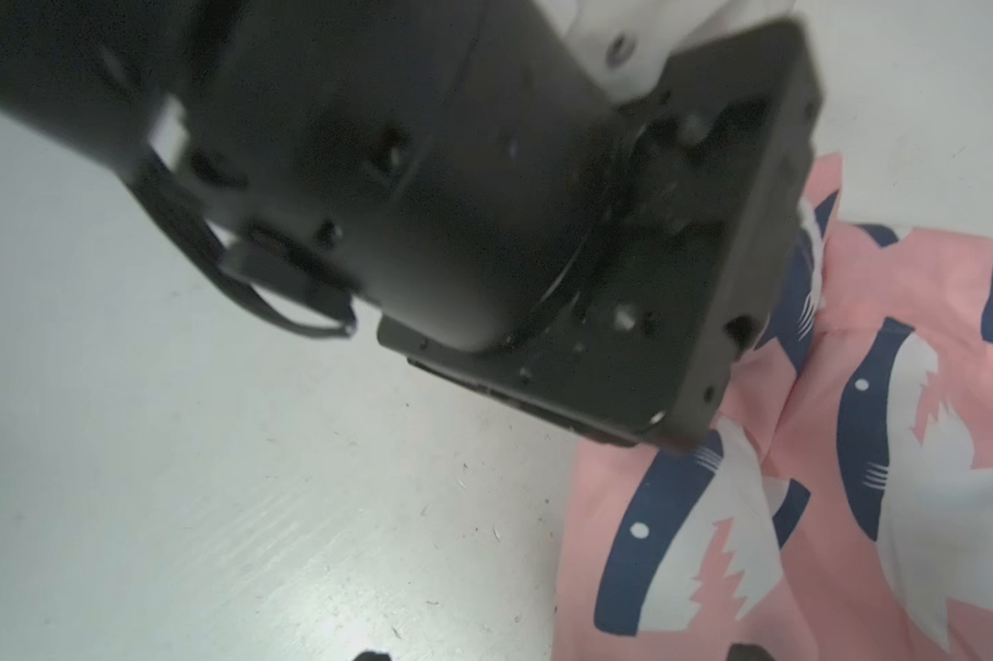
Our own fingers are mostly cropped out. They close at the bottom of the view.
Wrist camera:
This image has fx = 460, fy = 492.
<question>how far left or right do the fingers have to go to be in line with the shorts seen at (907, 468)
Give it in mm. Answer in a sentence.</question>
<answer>Laterally, the shorts seen at (907, 468) lie away from the gripper tips by 141 mm right.</answer>
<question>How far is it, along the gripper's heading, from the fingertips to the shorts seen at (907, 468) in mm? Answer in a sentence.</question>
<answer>To be level with the shorts seen at (907, 468), the gripper must still advance 76 mm.</answer>
